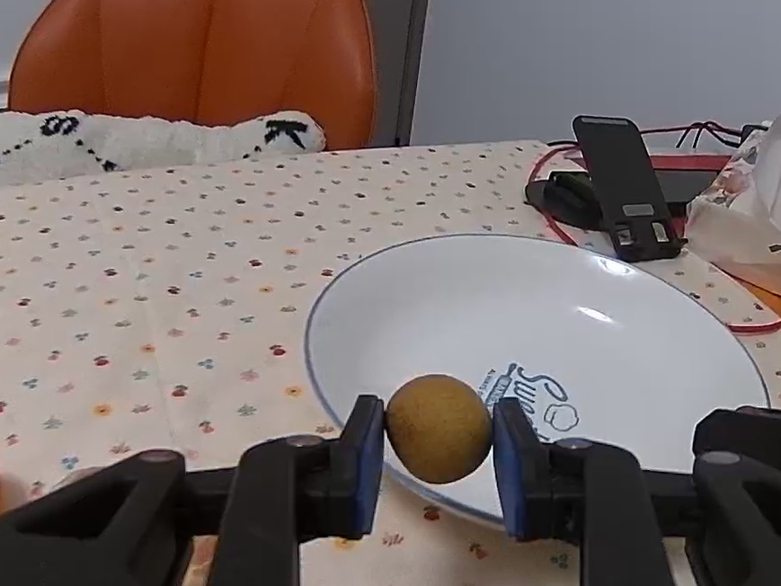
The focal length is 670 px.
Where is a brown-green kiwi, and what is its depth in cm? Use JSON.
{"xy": [440, 434], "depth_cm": 14.4}
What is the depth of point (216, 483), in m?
0.10
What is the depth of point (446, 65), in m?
1.75
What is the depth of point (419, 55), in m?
1.88
